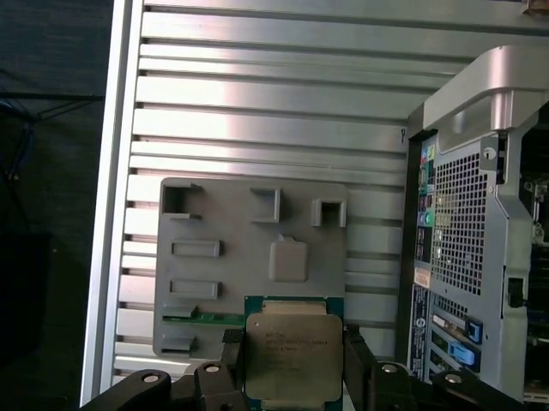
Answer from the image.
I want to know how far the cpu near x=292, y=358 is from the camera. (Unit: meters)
It's roughly 0.150 meters from the lens.

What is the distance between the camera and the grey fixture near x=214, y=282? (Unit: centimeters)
The grey fixture near x=214, y=282 sits about 38.5 centimeters away.

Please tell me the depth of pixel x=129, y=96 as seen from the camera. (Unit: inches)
Pixel x=129, y=96 sits about 16.0 inches away.

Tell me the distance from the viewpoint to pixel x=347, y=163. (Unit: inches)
It's about 15.8 inches away.

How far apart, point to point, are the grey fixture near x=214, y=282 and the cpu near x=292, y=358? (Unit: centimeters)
Somewhere around 24.7 centimeters.

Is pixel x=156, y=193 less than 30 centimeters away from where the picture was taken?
nope

